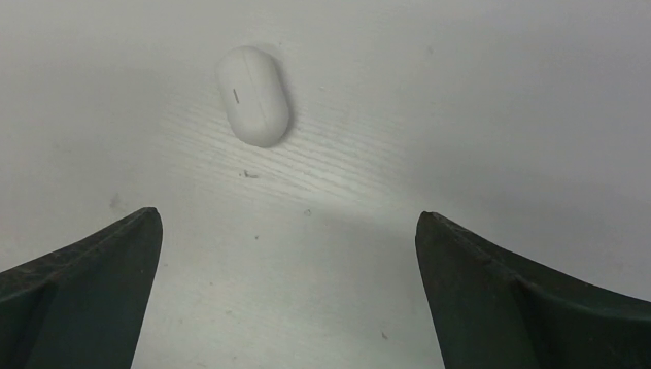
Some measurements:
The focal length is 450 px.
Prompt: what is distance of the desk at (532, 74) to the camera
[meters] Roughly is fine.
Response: About 0.28 m from the camera.

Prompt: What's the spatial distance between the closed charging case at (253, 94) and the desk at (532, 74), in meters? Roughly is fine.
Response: Somewhere around 0.17 m.

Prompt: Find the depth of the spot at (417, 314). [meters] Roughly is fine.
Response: Roughly 0.29 m.

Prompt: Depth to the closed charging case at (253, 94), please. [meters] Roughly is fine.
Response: Estimated at 0.28 m.

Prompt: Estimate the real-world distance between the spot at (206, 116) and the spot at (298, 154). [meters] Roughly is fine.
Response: Roughly 0.07 m in a straight line.

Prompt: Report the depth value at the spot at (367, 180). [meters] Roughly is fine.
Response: It's 0.29 m away.

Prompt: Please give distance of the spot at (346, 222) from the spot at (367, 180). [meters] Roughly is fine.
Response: About 0.03 m, straight-line.

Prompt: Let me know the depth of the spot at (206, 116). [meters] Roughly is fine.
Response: It's roughly 0.31 m from the lens.

